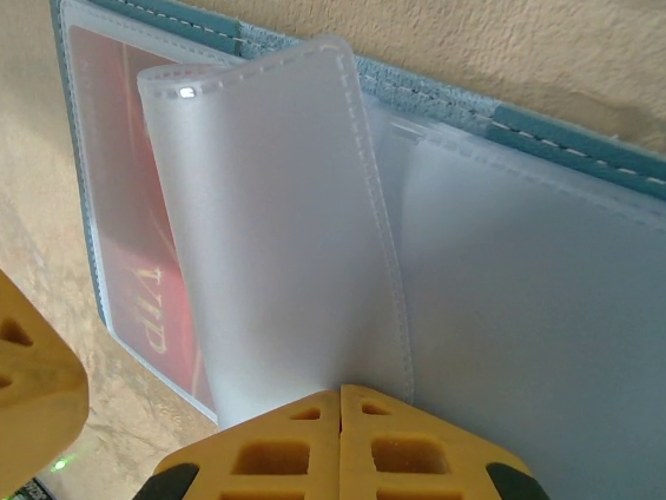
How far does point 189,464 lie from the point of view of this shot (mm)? Roughly 64 mm
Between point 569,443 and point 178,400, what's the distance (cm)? Roughly 11.8 cm
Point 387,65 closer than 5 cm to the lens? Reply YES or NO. NO
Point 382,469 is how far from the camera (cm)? Roughly 7.3 cm
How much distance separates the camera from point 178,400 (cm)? Roughly 14.9 cm
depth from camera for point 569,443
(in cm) Roughly 7.0 cm
